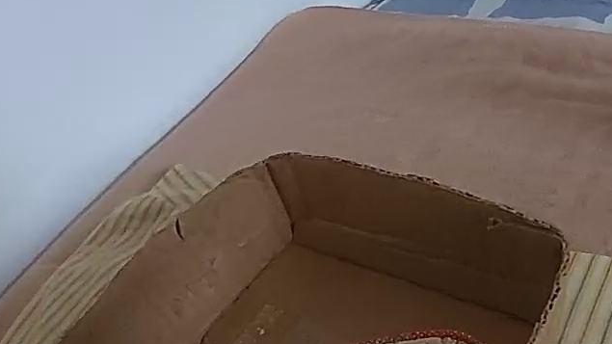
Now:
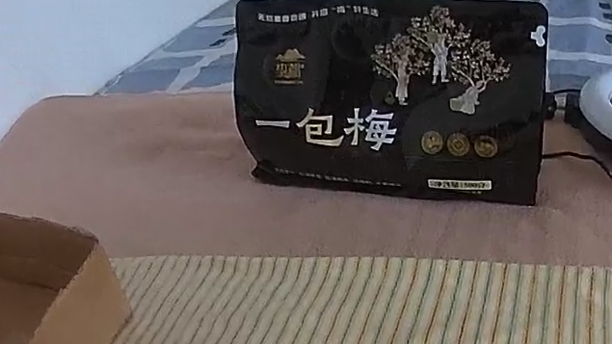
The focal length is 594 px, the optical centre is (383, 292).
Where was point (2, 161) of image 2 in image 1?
[260, 80]
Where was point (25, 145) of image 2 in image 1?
[292, 62]
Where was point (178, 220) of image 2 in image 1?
[582, 198]
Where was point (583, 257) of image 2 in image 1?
out of view
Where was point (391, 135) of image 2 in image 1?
out of view
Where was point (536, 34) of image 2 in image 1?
out of view
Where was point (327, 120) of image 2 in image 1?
out of view
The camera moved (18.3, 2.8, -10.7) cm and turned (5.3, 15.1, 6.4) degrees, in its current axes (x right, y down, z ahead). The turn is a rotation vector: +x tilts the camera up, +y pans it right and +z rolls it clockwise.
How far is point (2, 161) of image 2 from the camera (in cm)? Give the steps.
Same point in image 1: (260, 80)
Lens distortion: too large to triangulate
Depth ≈ 56.5 cm
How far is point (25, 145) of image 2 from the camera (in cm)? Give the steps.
Same point in image 1: (292, 62)
Lens distortion: too large to triangulate
Depth ≈ 58.2 cm
